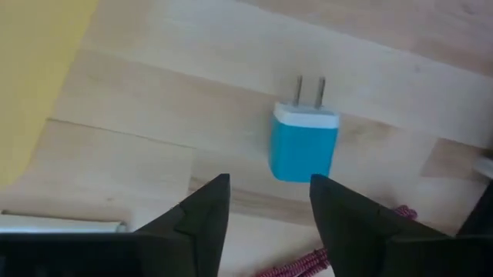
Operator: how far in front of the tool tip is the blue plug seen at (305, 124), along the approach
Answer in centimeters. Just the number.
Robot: 3.2
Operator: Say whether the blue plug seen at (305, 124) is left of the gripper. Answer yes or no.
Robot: No
